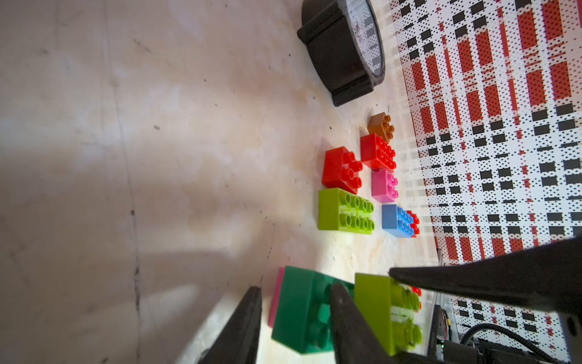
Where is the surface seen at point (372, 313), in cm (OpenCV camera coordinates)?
(4.0, 6.4, 10.5)

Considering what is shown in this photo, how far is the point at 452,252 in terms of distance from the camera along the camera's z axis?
61.1cm

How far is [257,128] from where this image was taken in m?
0.132

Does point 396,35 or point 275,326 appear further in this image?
point 396,35

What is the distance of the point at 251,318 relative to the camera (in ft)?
0.249

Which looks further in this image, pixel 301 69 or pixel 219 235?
pixel 301 69

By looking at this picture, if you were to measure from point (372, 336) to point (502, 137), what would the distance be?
0.657 metres

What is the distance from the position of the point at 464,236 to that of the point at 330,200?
634 mm

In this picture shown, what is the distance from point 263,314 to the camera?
0.389 feet

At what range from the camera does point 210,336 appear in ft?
0.313

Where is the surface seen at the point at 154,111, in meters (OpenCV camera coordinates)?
(-0.061, -0.028, 0.089)

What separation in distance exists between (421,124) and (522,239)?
0.363 meters

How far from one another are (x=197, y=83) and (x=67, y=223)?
7.5 cm

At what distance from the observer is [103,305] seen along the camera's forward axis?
0.070 meters

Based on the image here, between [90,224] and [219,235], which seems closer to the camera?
[90,224]

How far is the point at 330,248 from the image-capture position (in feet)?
0.583

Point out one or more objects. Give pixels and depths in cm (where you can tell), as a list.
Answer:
- pink brick [275, 301]
- dark green brick [299, 315]: 9.2 cm

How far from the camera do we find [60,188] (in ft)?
0.218
